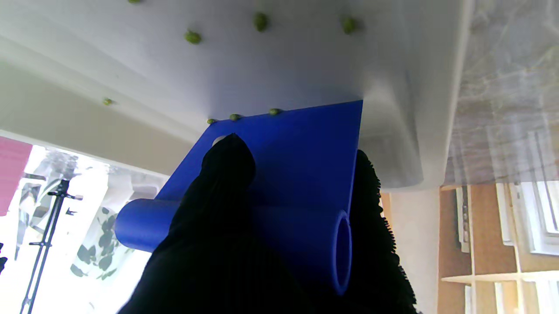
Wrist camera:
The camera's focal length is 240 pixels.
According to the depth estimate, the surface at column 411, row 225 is 32.0 centimetres from the camera.
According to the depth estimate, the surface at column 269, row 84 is 13.2 centimetres from the camera.
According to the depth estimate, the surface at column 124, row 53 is 12.2 centimetres from the camera.
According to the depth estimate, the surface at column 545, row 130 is 15.3 centimetres from the camera.
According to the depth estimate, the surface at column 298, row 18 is 8.9 centimetres from the camera.
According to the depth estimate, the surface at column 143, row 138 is 20.3 centimetres from the camera.
